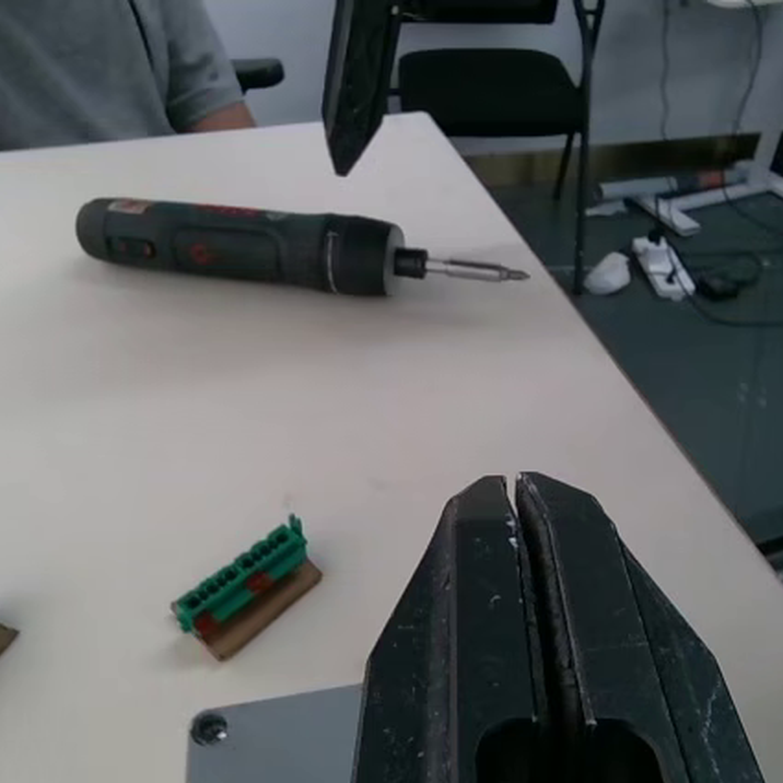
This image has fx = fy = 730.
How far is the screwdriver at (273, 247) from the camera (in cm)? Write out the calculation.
Actual size ≈ 22.1 cm
Opposite edges: (76, 227), (521, 272)
Size in the image = √((521 - 76)² + (272 - 227)²) = 447 px
Depth = focal length · actual size / size in the image = 730 · 22.1 / 447 = 36.1 cm
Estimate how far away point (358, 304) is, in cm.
34.7
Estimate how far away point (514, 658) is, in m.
0.062
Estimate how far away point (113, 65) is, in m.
0.788
